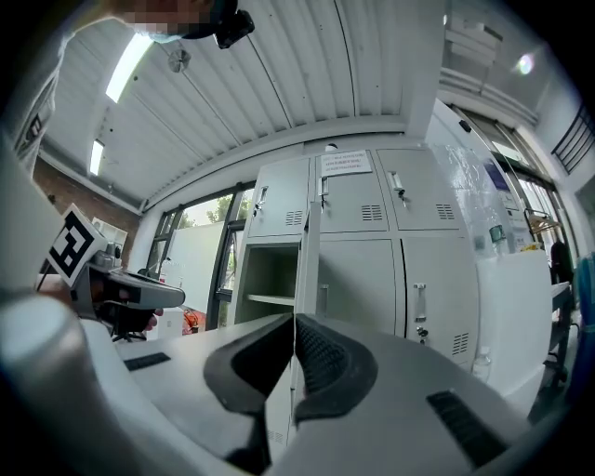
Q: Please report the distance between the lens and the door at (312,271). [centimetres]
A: Roughly 22.6 cm
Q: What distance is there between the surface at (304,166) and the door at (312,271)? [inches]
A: Roughly 22.7 in
